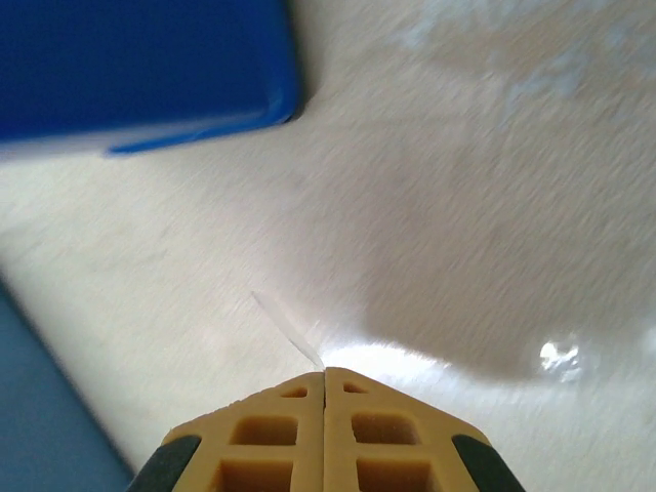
camera-nearest of the point at (481, 222) and the point at (188, 246) = the point at (481, 222)
the point at (395, 50) camera depth = 7.5 cm
camera range to the point at (257, 66) = 6.6 cm
the point at (269, 196) depth estimate = 10.1 cm
estimated depth of the point at (431, 63) = 7.3 cm
the point at (269, 196) / the point at (257, 66) distance = 3.9 cm
camera-to-point at (437, 397) distance = 10.1 cm
